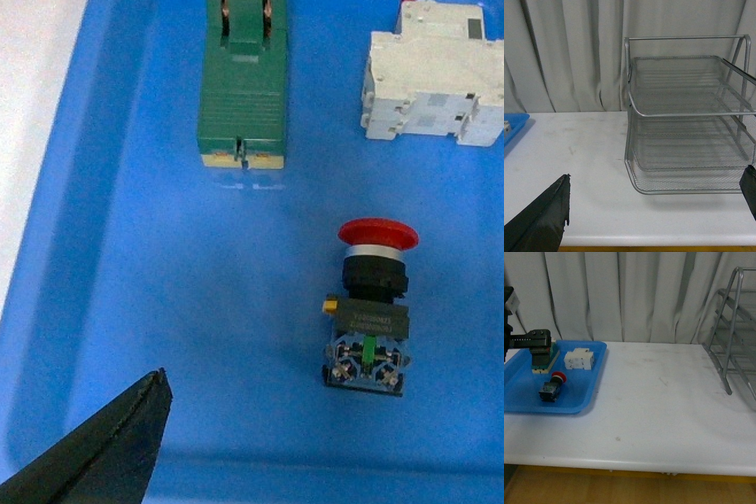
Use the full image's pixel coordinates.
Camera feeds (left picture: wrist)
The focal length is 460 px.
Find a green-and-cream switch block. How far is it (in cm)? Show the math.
Pixel: (242, 94)
Edges: (203, 80), (287, 83)
Apparent span = sqrt((287 - 203)**2 + (83 - 80)**2) = 84 px
Real span ~ 4.3 cm
Depth = focal length * real span / apparent span = 460 * 4.3 / 84 = 23.5 cm
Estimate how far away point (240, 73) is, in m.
0.233
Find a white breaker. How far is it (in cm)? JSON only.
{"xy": [440, 87], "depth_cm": 22.6}
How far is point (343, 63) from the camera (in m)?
0.273
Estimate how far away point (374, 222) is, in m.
0.203
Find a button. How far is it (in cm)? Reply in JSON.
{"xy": [371, 317], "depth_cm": 19.3}
